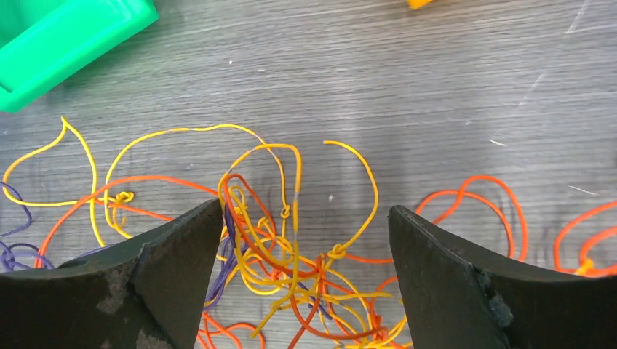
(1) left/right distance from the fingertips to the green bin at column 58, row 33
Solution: left 14.1cm
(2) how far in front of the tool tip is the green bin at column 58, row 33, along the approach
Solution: approximately 9.3cm
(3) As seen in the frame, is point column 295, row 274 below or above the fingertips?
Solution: below
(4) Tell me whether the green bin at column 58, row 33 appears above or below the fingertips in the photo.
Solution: above
